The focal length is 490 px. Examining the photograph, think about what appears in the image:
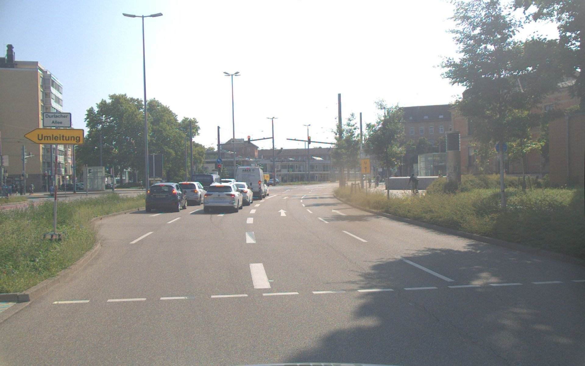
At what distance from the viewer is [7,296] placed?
623 cm

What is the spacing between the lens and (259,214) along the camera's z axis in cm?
2341

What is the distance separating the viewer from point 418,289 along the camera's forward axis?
23.2 feet

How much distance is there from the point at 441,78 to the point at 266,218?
9977mm

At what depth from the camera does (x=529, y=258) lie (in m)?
9.78

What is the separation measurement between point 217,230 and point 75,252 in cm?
705

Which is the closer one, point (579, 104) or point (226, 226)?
point (226, 226)

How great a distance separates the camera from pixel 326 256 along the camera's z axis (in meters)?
10.4

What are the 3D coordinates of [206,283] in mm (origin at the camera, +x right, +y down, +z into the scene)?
(-1376, 1497, 7453)

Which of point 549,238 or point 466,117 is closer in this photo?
point 549,238

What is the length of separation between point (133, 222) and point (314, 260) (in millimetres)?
11009

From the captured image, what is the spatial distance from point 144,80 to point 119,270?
2671 cm

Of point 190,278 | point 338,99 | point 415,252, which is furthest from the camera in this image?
point 338,99

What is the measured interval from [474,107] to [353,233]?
4827 millimetres

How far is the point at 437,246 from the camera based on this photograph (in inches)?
462

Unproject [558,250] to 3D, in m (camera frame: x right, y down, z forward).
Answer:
(5.32, 1.37, 10.01)

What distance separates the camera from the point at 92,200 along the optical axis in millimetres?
22469

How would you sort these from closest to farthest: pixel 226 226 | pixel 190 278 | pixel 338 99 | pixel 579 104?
pixel 190 278 → pixel 226 226 → pixel 579 104 → pixel 338 99

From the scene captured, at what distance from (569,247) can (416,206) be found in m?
9.13

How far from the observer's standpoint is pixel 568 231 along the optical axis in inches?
387

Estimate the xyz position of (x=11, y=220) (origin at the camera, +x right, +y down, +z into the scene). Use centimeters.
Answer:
(-775, 105, 1333)

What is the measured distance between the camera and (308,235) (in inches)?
555
